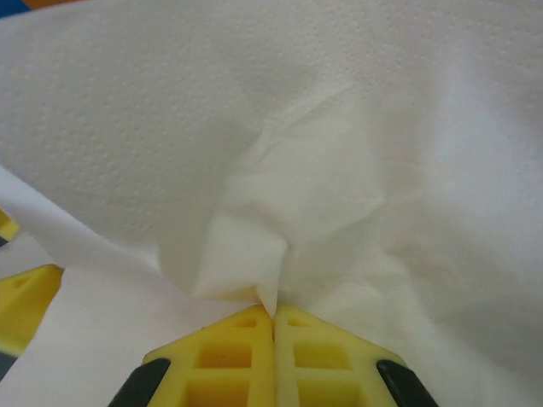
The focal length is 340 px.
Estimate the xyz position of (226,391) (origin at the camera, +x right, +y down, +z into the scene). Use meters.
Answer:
(-0.008, 0.033, 0.059)

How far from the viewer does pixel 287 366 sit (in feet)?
0.20

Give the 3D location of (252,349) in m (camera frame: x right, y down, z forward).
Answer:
(-0.004, 0.030, 0.069)

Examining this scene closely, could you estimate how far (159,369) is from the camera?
6.0 centimetres

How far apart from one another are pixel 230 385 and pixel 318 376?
0.02 m

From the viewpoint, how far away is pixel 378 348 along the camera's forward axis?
0.225ft

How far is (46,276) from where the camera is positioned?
14.8 cm

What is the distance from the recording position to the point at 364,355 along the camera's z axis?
0.215ft

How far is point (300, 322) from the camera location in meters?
0.08

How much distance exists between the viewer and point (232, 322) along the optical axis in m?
0.08

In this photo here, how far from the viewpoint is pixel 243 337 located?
7.2 cm

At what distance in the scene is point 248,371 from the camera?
2.37 inches

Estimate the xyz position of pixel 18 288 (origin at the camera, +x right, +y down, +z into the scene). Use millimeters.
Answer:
(-108, 36, 140)
